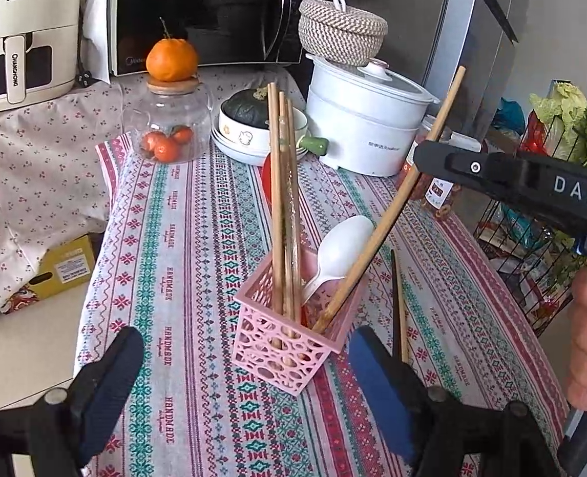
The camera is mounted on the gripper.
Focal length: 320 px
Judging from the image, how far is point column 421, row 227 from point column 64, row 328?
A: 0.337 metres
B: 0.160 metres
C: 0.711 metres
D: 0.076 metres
C

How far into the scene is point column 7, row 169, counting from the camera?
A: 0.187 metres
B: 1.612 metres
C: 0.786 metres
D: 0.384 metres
D

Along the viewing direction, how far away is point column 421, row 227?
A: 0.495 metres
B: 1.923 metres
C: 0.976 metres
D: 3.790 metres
A

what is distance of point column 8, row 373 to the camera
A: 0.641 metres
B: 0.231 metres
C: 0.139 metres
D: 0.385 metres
D

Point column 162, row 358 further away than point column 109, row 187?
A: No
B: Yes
A

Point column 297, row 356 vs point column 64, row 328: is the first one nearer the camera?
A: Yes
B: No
A

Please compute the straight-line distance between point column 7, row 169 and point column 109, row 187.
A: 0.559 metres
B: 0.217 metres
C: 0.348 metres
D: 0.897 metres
B

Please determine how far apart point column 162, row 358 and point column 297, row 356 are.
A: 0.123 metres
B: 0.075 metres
A

